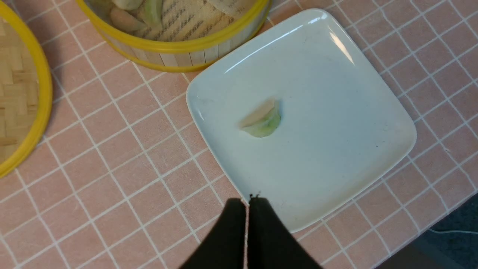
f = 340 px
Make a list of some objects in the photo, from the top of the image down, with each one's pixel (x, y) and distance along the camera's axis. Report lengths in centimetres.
1. bamboo steamer basket: [195, 54]; 40.8 cm
2. bamboo steamer basket: [26, 91]; 42.2 cm
3. green dumpling: [264, 121]; 42.3 cm
4. white square plate: [341, 128]; 44.4 cm

